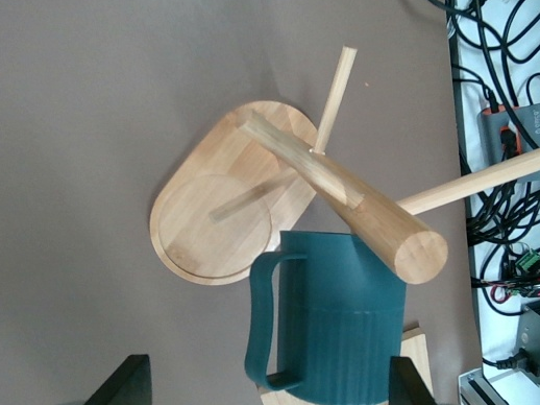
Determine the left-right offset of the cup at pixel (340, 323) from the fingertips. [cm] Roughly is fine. 3 centimeters to the right or so.
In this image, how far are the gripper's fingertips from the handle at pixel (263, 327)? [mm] Roughly 56 millimeters.
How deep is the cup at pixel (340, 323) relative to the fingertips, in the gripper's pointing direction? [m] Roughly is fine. 0.05 meters along the approach axis.
